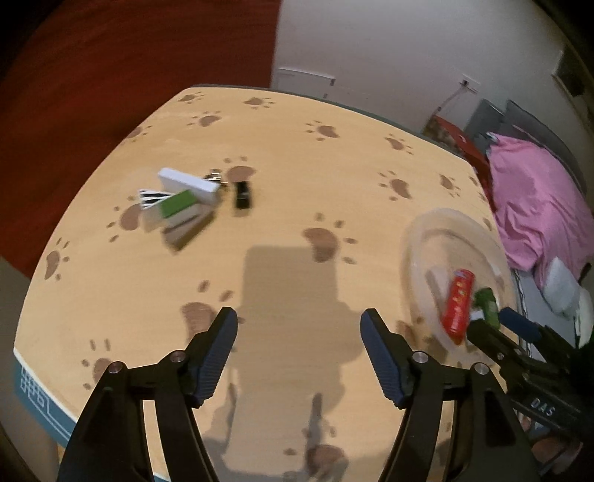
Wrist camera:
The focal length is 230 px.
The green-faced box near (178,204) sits 215 mm from the camera.
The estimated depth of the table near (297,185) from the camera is 292 mm.
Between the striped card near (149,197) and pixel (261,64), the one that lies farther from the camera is pixel (261,64).
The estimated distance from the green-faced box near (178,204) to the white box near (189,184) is 33 mm.
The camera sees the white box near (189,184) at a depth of 233 mm.
